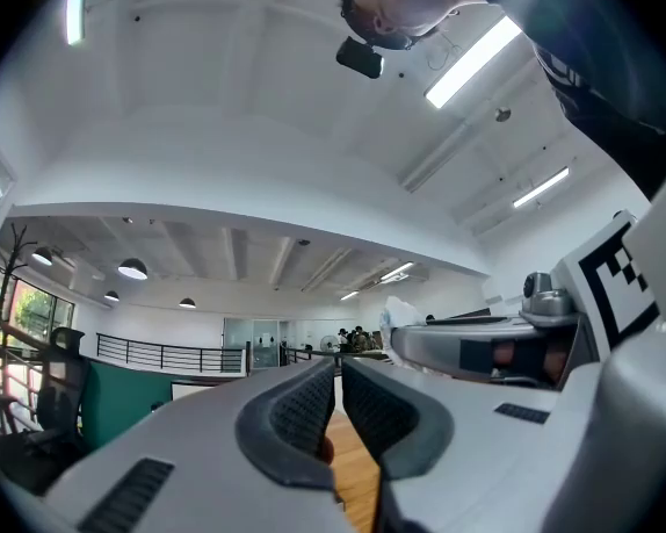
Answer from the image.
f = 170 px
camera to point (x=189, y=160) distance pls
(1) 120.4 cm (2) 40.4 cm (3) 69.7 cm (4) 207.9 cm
(1) 120.4 cm
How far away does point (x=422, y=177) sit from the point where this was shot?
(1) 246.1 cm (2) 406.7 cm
(1) 246.1 cm
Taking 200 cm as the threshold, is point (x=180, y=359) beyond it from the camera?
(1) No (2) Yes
(2) Yes
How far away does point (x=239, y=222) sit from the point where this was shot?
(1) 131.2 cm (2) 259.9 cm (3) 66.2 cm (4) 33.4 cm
(1) 131.2 cm
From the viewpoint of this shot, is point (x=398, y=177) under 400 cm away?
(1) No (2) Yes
(2) Yes
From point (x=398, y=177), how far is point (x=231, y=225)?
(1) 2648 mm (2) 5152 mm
(1) 2648 mm
